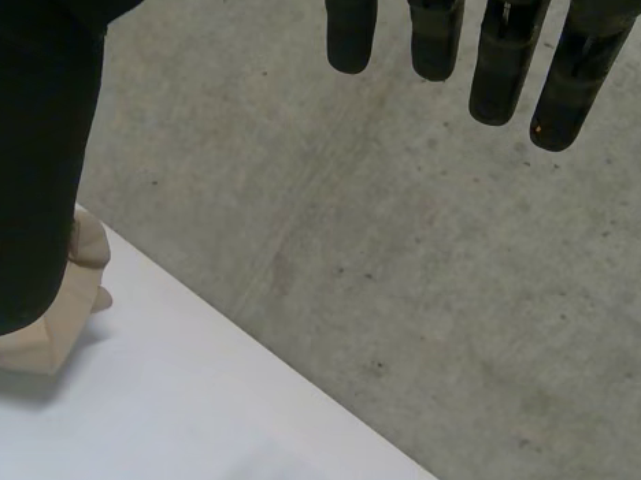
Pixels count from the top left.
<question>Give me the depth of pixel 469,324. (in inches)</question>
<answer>~26.4 inches</answer>
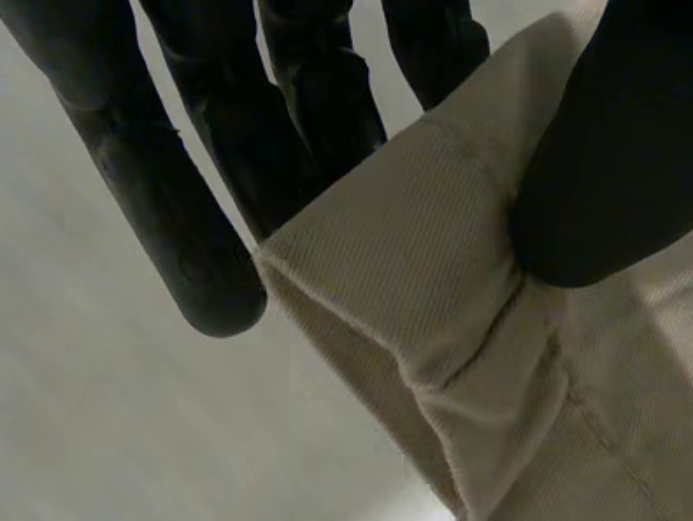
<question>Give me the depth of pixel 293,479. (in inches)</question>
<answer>~25.0 inches</answer>
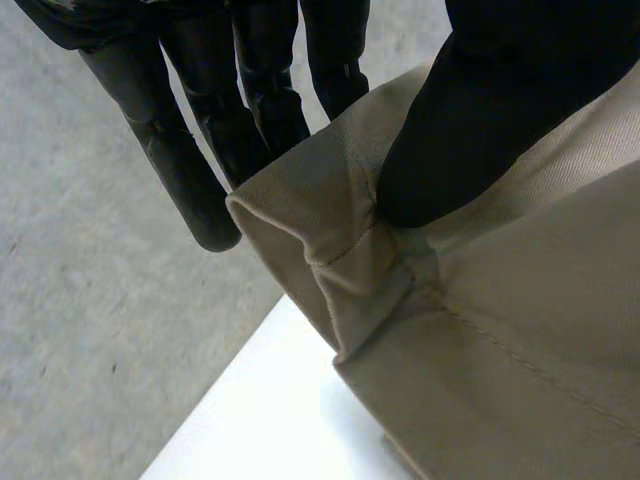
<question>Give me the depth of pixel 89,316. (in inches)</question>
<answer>~16.9 inches</answer>
